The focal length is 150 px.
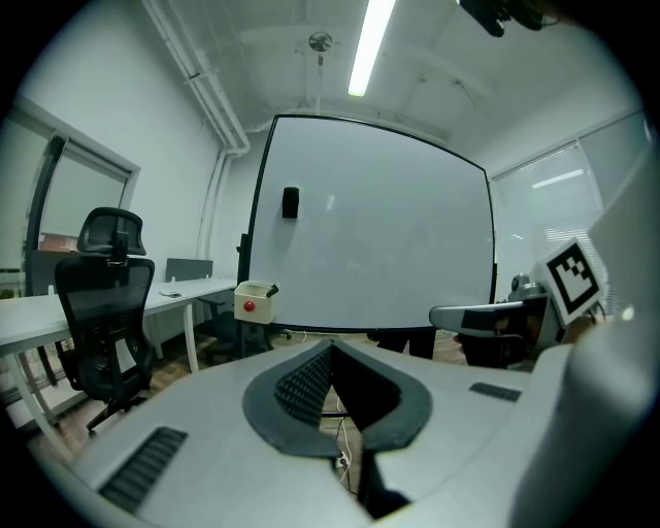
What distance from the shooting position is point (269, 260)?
52.3cm

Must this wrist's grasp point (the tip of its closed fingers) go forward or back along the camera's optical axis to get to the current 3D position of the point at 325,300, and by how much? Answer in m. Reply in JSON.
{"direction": "forward", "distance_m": 0.428}

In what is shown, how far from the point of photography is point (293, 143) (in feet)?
1.734

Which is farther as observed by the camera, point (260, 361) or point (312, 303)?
point (312, 303)

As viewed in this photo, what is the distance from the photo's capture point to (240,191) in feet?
6.749

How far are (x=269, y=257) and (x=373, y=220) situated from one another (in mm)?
398

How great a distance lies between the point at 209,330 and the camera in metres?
1.087

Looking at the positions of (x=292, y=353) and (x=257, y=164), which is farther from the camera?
(x=257, y=164)

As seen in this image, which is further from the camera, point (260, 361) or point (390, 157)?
point (390, 157)

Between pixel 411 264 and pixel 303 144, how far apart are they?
0.642 meters

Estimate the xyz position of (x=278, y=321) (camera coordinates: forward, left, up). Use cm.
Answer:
(52.6, 18.0, -20.3)

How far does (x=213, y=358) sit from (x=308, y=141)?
1973 millimetres

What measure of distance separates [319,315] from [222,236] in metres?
2.256

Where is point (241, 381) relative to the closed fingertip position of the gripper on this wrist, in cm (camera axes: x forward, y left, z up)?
(-5.6, 4.6, 0.2)

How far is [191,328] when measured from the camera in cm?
100.2

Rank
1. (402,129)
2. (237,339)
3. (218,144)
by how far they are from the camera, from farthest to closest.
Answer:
1. (402,129)
2. (218,144)
3. (237,339)

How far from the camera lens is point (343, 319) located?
544 mm

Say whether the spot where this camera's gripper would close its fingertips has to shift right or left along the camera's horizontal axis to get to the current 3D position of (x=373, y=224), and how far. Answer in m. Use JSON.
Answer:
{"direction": "right", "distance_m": 0.155}

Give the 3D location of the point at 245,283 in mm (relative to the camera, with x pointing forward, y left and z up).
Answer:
(483, 278, -62)

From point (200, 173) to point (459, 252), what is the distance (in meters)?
2.784

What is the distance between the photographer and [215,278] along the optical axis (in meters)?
1.845

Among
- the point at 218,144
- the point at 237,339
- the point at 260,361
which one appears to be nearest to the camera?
the point at 260,361

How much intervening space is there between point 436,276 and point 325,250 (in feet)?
1.556

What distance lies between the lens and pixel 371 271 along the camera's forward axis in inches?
21.69

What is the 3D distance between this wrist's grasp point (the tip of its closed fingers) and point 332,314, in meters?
0.448

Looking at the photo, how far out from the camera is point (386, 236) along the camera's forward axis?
1.821 ft

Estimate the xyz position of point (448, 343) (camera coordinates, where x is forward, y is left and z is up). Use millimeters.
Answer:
(1909, -1828, -1224)
